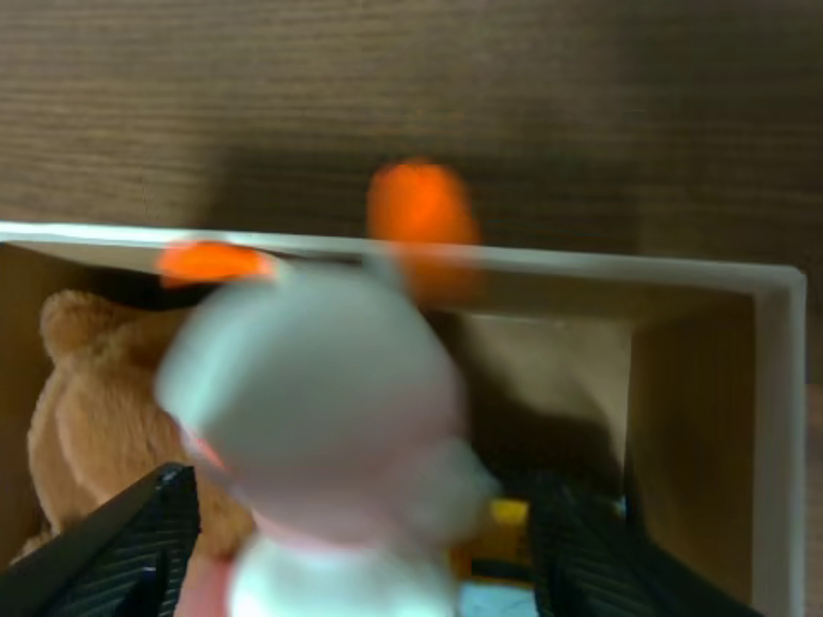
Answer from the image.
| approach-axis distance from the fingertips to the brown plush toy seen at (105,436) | 4.4 centimeters. |
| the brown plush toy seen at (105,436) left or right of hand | Left. |
